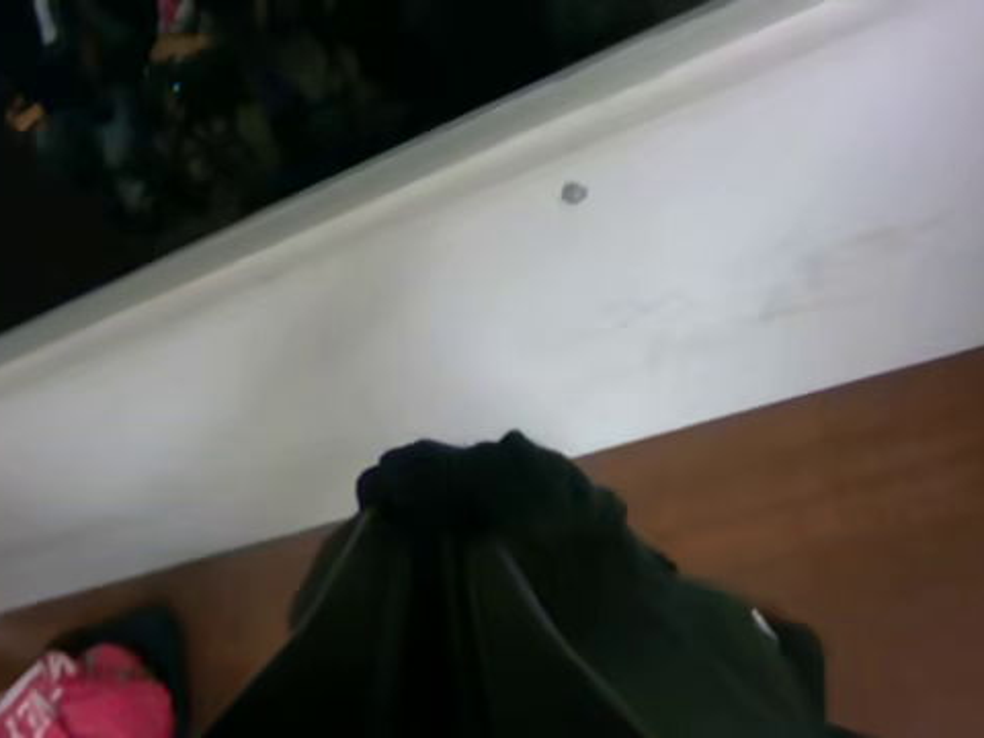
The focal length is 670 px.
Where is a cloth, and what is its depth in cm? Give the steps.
Position in the image: (91, 695)
Opposite edges: (9, 690), (167, 690)
Apparent size = 167 - 9 = 158 px
True size: about 17.2 cm
Distance from the camera = focal length * true size / apparent size = 670 * 17.2 / 158 = 72.9 cm
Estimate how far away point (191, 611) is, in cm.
84.6
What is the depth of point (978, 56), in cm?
40.6
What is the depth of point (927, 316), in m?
0.577
